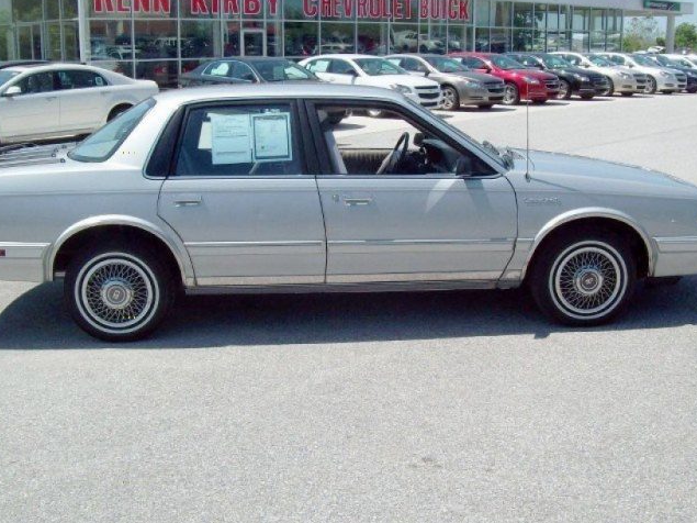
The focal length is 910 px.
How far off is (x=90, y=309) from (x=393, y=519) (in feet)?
9.59

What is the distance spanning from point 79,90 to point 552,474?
1481cm

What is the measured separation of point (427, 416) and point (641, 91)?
111ft

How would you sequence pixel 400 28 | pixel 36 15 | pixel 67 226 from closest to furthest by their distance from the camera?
1. pixel 67 226
2. pixel 36 15
3. pixel 400 28

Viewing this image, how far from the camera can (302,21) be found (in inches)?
1328

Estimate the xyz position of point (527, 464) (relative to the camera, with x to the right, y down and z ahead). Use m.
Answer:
(0.81, 0.91, 4.13)

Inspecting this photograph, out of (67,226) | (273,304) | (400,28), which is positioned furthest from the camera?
(400,28)

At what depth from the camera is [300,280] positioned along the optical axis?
19.5 ft

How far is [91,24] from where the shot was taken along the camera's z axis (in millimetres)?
28541

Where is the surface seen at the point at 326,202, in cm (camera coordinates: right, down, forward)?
(-14, -37, 580)

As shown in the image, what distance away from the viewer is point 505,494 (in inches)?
152

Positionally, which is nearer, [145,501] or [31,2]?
[145,501]

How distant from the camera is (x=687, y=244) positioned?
20.0 ft

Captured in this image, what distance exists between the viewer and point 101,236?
5822 mm

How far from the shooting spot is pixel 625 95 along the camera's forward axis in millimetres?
34852

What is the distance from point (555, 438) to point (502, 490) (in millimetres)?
618

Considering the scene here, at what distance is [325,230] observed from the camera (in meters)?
5.82

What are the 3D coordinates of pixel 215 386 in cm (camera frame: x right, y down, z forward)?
(-74, 70, 511)

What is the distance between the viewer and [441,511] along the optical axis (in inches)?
147

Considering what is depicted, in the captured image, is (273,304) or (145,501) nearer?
(145,501)

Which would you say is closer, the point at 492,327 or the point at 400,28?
the point at 492,327

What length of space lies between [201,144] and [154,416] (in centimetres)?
197

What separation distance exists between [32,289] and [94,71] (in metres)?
11.1
